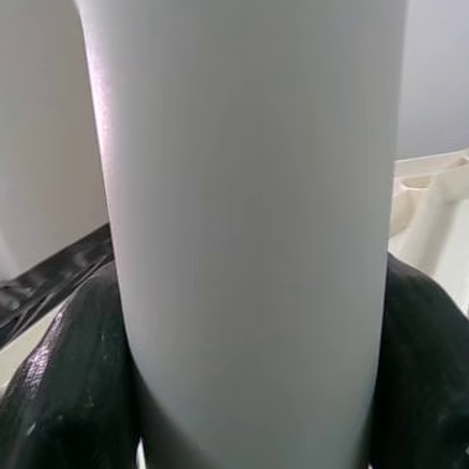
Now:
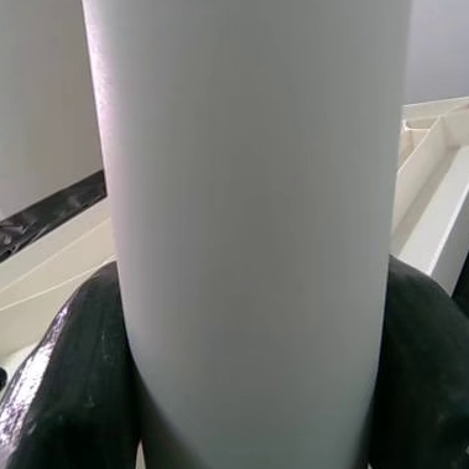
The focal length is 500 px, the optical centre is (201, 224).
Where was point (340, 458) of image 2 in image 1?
on the gripper
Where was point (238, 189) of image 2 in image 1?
out of view
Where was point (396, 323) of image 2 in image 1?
on the gripper
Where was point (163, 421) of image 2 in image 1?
on the gripper
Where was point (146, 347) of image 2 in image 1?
on the gripper
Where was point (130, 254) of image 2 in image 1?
on the gripper
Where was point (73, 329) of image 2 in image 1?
on the gripper
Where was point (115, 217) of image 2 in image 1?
on the gripper
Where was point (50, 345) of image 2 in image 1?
on the gripper
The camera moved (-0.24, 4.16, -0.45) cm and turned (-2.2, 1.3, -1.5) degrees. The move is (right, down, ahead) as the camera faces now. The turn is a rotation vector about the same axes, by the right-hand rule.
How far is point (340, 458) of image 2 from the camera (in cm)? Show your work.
Match in image 1: it moves with the camera, so can't triangulate
Depth ≈ 6.3 cm
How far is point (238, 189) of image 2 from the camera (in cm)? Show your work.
Match in image 1: out of view, so can't triangulate
Depth ≈ 5.5 cm
